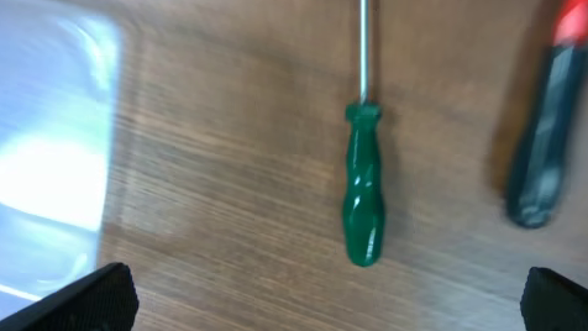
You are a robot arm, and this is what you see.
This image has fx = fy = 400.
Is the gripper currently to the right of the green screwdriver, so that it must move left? No
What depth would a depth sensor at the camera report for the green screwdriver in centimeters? 17.0
